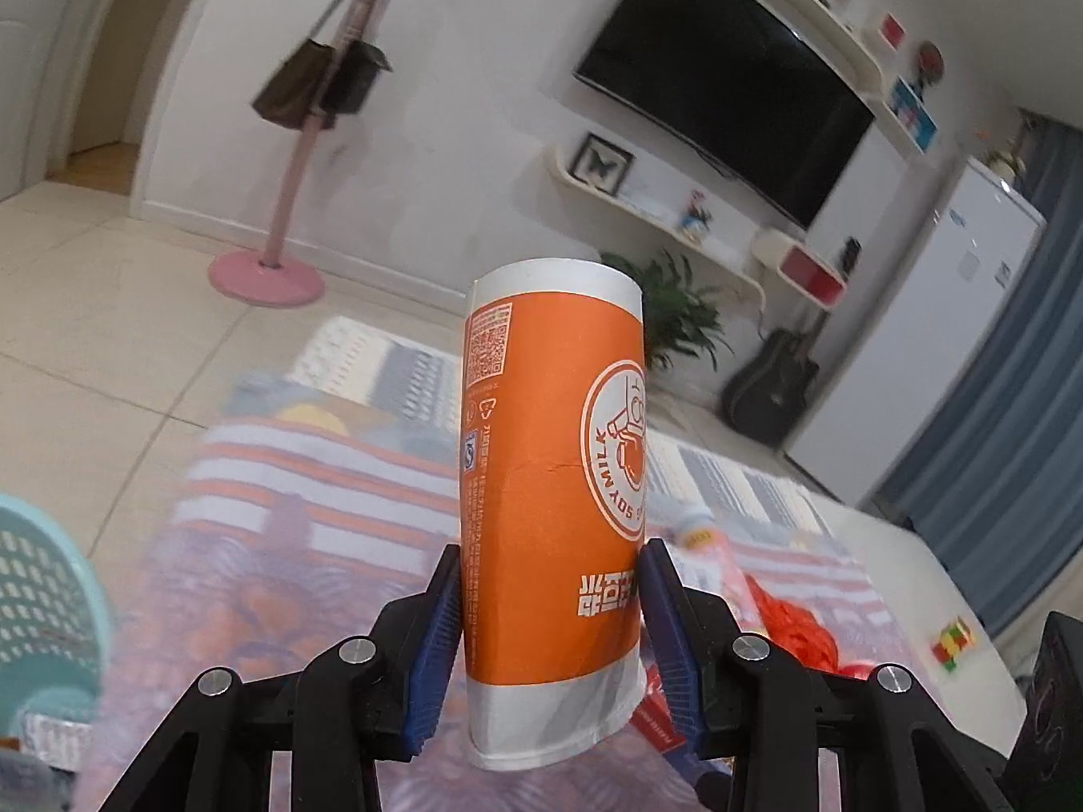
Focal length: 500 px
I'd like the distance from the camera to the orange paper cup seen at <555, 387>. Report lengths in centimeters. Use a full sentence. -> The estimated depth of the orange paper cup seen at <555, 387> from the camera is 10.5 cm.
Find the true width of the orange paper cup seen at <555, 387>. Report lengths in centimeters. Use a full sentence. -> The width across the orange paper cup seen at <555, 387> works out to 4.1 cm.
